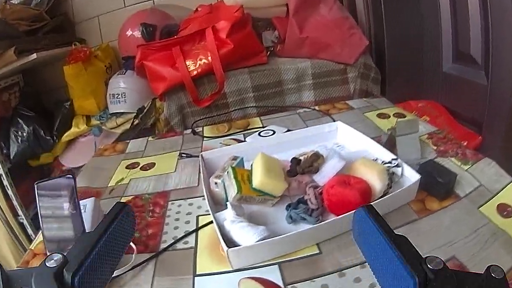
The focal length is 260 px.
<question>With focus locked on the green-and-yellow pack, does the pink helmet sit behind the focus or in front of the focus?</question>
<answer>Behind the focus.</answer>
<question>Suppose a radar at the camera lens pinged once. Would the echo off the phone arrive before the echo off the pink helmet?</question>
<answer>Yes.</answer>
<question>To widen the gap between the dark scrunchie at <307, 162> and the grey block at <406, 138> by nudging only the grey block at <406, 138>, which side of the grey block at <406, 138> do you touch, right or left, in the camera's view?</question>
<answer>Left.</answer>
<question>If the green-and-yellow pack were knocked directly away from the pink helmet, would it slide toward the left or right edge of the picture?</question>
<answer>Right.</answer>
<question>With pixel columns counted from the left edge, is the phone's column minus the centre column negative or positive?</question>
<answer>Negative.</answer>
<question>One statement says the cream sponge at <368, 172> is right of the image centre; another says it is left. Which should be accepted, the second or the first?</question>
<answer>The first.</answer>
